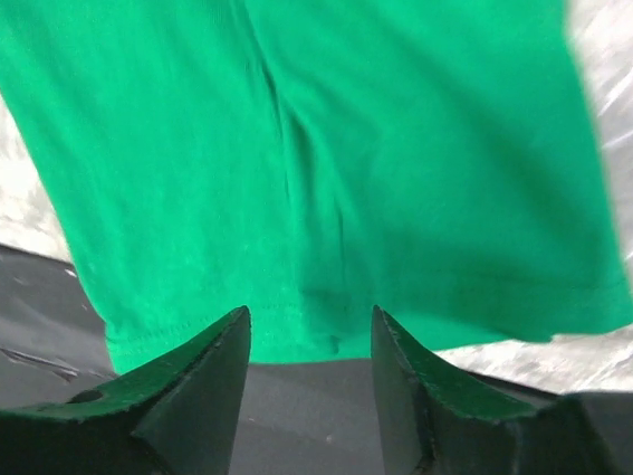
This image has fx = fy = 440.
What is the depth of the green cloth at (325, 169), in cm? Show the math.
Actual size ~ 22.8 cm
Endpoints: (45, 185), (597, 155)
Size in the image = sqrt((597 - 45)**2 + (185 - 155)**2) = 553 px
Depth = focal length * actual size / size in the image = 440 * 22.8 / 553 = 18.1 cm
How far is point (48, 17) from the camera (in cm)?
16.3
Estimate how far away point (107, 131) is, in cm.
18.1
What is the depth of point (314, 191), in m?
0.178
